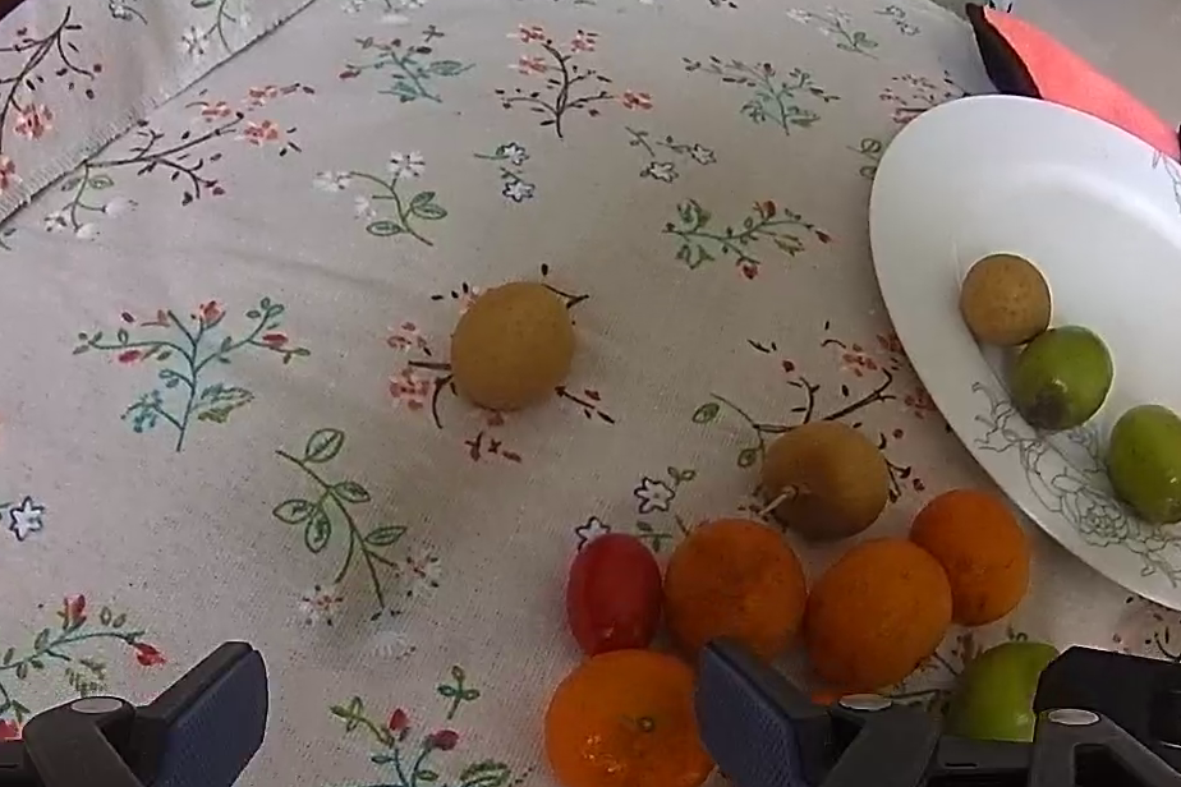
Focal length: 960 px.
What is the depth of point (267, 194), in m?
0.256
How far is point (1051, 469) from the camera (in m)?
0.224
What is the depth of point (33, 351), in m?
0.222
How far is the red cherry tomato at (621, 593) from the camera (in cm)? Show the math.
True size ≈ 1.9 cm
Endpoints: (566, 593), (661, 593)
Size in pixels = 661 − 566 = 95 px
Depth = focal length × true size ÷ size in pixels = 960 × 1.9 ÷ 95 = 19.2 cm
